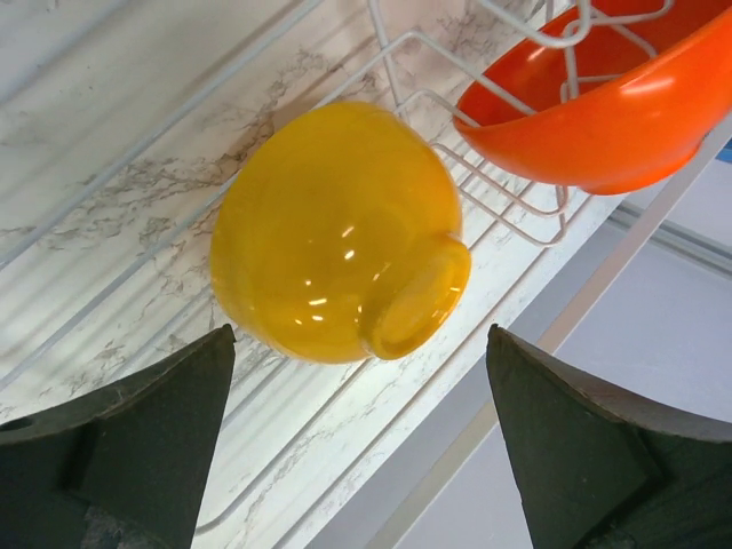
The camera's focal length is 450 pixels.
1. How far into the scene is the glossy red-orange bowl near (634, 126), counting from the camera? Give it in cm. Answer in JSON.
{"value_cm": 13.2}
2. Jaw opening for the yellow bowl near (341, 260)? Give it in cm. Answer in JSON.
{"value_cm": 9.6}
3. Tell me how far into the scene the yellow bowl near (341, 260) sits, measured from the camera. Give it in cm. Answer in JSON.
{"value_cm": 13.9}
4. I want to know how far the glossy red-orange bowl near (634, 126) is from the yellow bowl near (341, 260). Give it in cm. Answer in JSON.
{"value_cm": 9.7}
